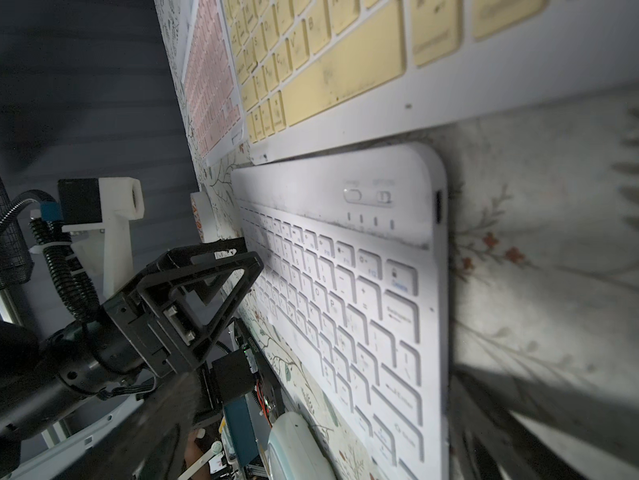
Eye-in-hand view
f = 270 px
Measured from the camera, the spot at pixel [151, 337] is 17.1 cm away.
Of the spot at pixel [376, 417] and the spot at pixel [509, 432], the one with the larger depth is the spot at pixel [376, 417].
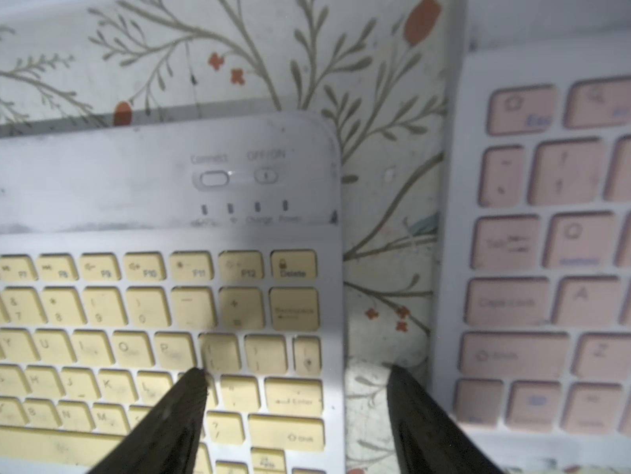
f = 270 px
Measured from the camera, the spot at pixel [238, 256] is 8.2 cm away.
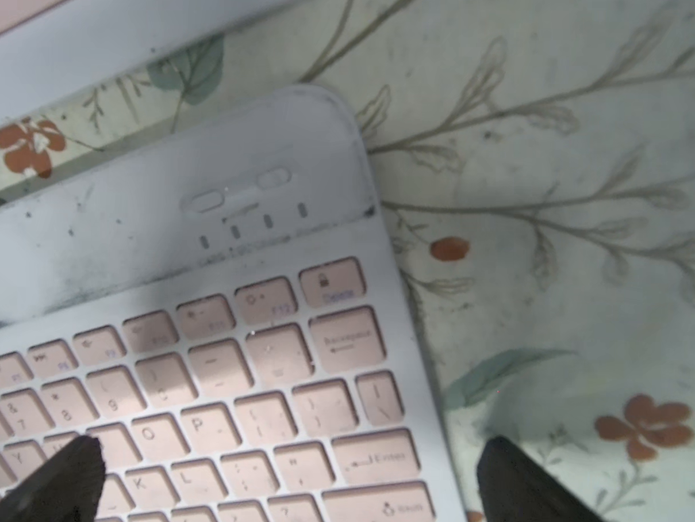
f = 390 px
Measured from the camera, the spot at pixel [446, 39] is 7.5 cm away.
